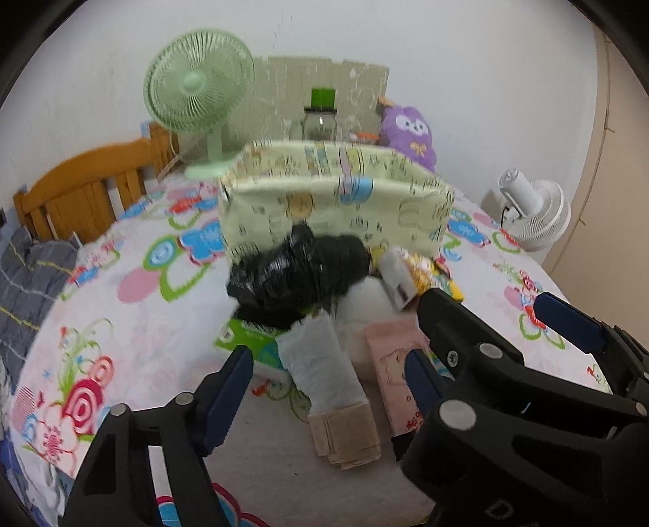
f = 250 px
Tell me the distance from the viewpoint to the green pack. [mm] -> approx. 150 mm
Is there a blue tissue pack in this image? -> no
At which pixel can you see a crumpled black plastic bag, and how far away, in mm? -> x=300, y=272, 156 mm
